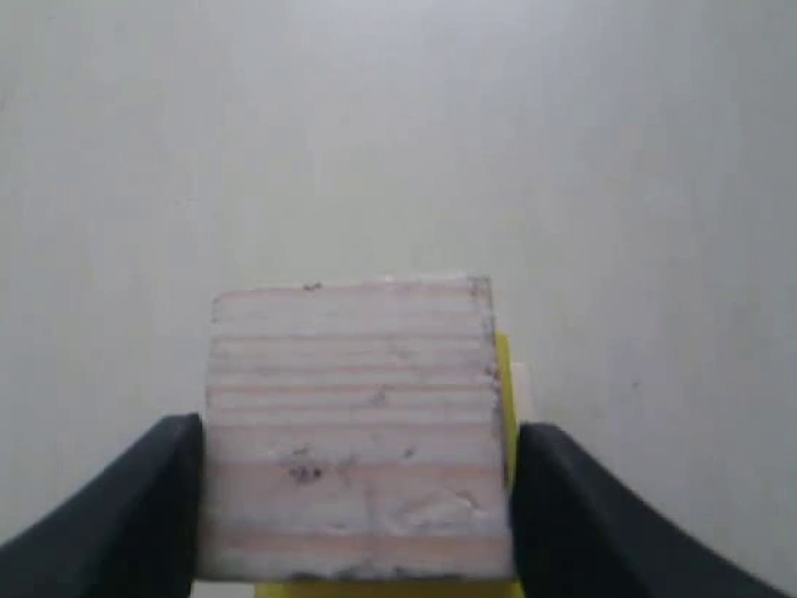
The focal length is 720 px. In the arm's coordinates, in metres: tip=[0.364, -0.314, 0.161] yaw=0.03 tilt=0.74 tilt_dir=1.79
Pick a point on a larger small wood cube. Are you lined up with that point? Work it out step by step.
Larger small wood cube: at (355, 431)
Going straight down, the gripper lands at: (369, 473)
Gap right in the image ≈ -0.002 m
Gap up in the image ≈ 0.006 m
Image right, in the arm's axes = (cos(yaw), sin(yaw)) = (cos(0.03), sin(0.03)) = (1.000, 0.030)
Image up, in the arm's axes = (-sin(yaw), cos(yaw)) = (-0.030, 1.000)
Move = gap right × image right + gap up × image up = -0.002 × (1.000, 0.030) + 0.006 × (-0.030, 1.000) = (-0.002, 0.006) m
Goal = tip + move = (0.364, -0.314) + (-0.002, 0.006) = (0.362, -0.308) m
Distance to move = √((-0.002)² + 0.006²) = 0.006 m
Lined up (within 0.02 m)? 0.006 < 0.02, so yes
